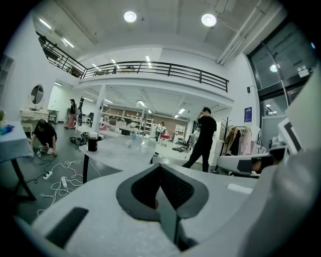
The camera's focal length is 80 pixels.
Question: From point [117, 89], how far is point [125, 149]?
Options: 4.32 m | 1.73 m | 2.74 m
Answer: 4.32 m

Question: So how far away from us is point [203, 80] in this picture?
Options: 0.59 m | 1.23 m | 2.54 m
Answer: 2.54 m

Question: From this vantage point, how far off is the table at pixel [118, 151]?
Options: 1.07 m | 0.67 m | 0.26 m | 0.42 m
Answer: 0.67 m

